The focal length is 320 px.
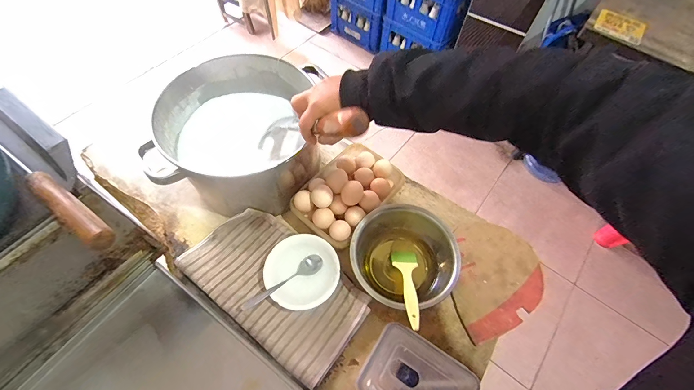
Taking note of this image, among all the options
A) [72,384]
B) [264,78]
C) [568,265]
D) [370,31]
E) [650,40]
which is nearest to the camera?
[72,384]

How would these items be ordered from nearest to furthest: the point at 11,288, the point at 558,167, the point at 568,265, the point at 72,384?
1. the point at 558,167
2. the point at 11,288
3. the point at 72,384
4. the point at 568,265

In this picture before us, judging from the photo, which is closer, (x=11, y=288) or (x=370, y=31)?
(x=11, y=288)

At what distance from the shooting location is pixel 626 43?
1129 mm

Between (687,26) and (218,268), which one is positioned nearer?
(218,268)

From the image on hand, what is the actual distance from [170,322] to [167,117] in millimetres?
382

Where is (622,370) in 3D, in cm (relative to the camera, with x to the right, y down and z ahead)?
(105.5, 67.0, 122.0)

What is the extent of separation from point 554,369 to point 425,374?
1.106 meters

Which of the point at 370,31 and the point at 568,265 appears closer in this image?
the point at 568,265

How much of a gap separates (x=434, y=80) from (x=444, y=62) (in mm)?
19

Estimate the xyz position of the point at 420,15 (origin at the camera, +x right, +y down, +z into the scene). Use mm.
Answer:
(431, -1047, 1860)

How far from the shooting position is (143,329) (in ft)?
1.795

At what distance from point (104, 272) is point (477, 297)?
67.7 centimetres

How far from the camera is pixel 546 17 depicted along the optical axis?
1527mm

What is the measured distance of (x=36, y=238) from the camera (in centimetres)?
39.4

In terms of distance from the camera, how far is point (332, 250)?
60.7 centimetres

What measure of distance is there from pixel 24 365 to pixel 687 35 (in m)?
2.045

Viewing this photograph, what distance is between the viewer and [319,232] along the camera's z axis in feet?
2.033

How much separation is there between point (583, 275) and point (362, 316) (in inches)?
52.83

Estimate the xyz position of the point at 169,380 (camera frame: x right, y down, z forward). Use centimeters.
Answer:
(-28.5, 29.9, 51.3)

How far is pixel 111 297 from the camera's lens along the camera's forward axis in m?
0.582

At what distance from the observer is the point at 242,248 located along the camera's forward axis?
0.653 metres

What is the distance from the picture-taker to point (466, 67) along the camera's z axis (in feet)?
1.029
